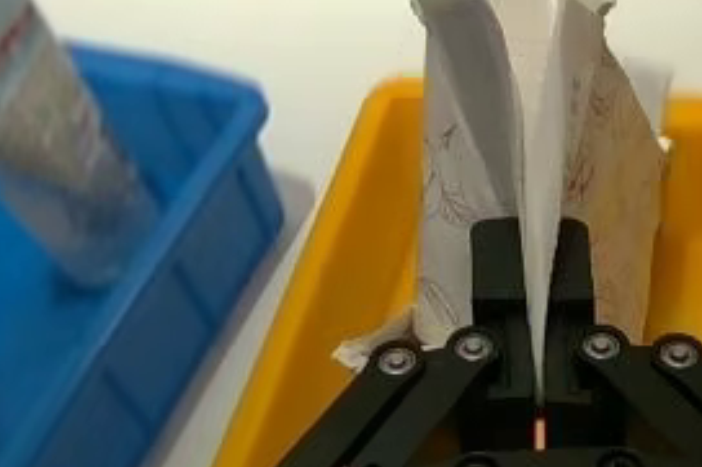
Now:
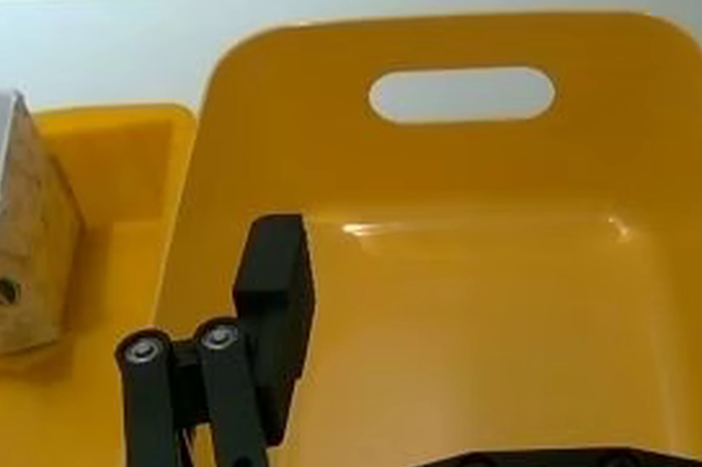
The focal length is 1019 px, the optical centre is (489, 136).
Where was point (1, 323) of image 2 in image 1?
hidden
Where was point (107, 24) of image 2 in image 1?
out of view
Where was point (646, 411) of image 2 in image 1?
out of view
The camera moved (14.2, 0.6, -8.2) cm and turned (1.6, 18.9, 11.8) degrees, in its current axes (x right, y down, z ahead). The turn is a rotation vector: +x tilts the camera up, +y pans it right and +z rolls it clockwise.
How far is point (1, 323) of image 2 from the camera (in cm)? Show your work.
Match in image 1: hidden, so can't triangulate
Depth: about 44.6 cm
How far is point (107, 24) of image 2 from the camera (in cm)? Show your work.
Match in image 1: out of view, so can't triangulate
Depth: about 61.9 cm
